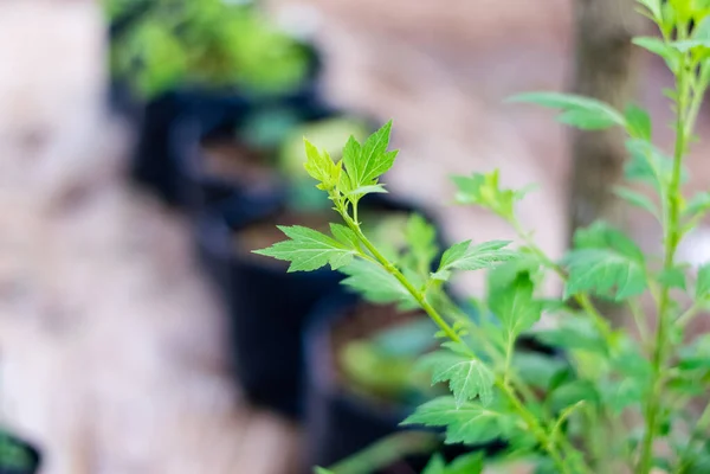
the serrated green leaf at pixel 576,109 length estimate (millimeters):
65
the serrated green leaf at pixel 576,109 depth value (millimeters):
656
